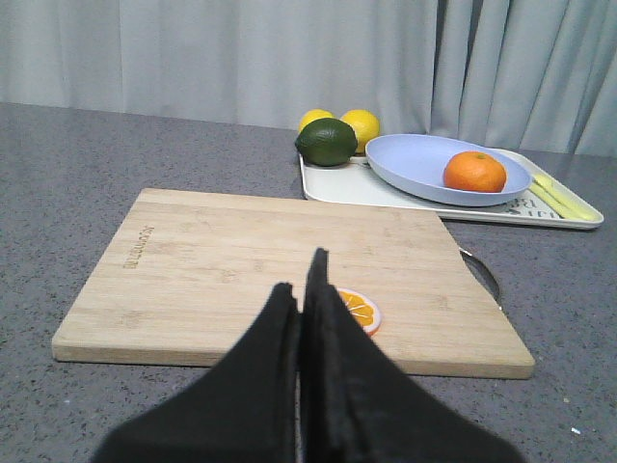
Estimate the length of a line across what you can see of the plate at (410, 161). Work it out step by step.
Physical span ≈ 21.4 cm
Edge pixels: (367, 154), (527, 187)
Apparent span = √((527 − 367)² + (187 − 154)²) = 163 px
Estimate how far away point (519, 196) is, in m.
0.658
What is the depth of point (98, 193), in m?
0.532
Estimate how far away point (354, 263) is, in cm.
42.7
